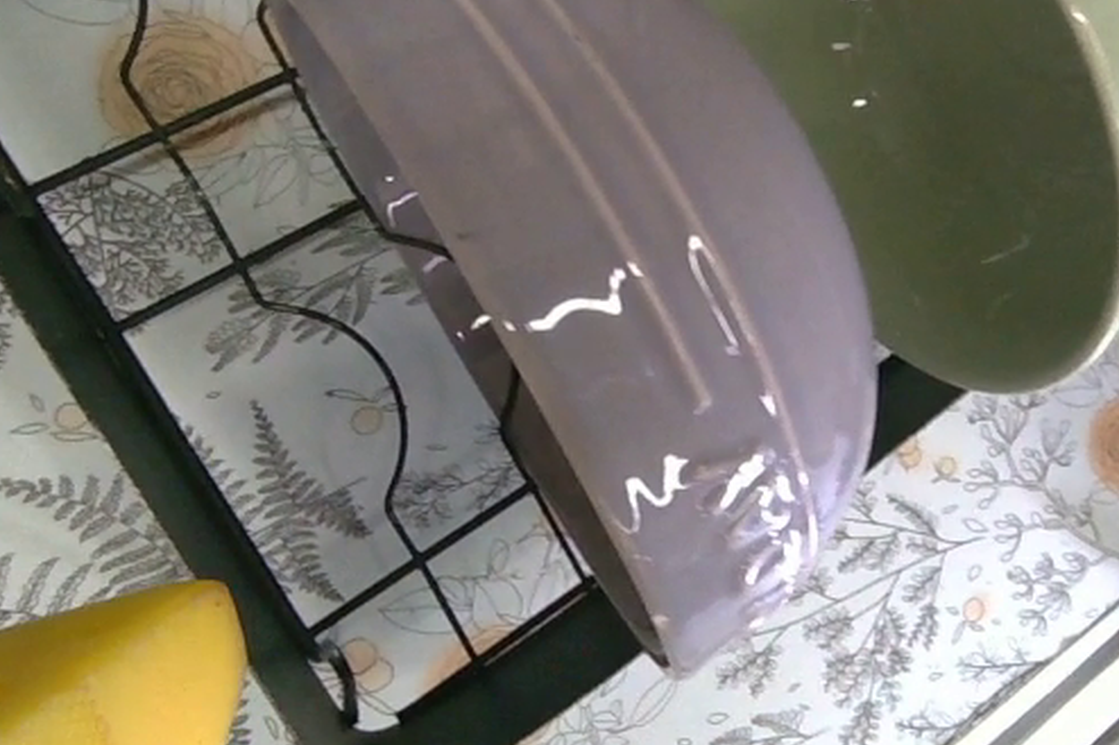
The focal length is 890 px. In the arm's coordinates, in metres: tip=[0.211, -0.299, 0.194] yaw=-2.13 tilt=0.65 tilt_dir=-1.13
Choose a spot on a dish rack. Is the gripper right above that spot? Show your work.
Dish rack: at (515, 680)
Spot straight below the gripper: (615, 576)
Error right in the picture ≈ 0.012 m (as if seen from straight overhead; perspective puts the point's pixel left of the landing spot)
Error up in the picture ≈ -0.049 m
Picture right, in the arm's axes = (cos(yaw), sin(yaw)) = (cos(-2.13), sin(-2.13)) = (-0.531, -0.848)
Picture up, in the arm's axes = (-sin(yaw), cos(yaw)) = (0.848, -0.531)
Move = error right × picture right + error up × picture up = 0.012 × (-0.531, -0.848) + (-0.049) × (0.848, -0.531) = (-0.048, 0.016) m
New position = tip + move = (0.211, -0.299) + (-0.048, 0.016) = (0.163, -0.283) m
Length of the move = √((-0.048)² + 0.016²) = 0.051 m
Lined up (within 0.02 m)? 0.051 ≥ 0.02, so no
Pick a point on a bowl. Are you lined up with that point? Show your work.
Bowl: at (535, 112)
Spot straight below the gripper: (615, 576)
Error right in the picture ≈ -0.012 m
Error up in the picture ≈ 0.059 m
Picture right, in the arm's axes = (cos(yaw), sin(yaw)) = (cos(-2.13), sin(-2.13)) = (-0.531, -0.848)
Picture up, in the arm's axes = (-sin(yaw), cos(yaw)) = (0.848, -0.531)
Move = error right × picture right + error up × picture up = -0.012 × (-0.531, -0.848) + 0.059 × (0.848, -0.531) = (0.056, -0.021) m
New position = tip + move = (0.211, -0.299) + (0.056, -0.021) = (0.267, -0.320) m
Length of the move = √(0.056² + (-0.021)²) = 0.060 m
Lined up (within 0.02 m)? 0.060 ≥ 0.02, so no
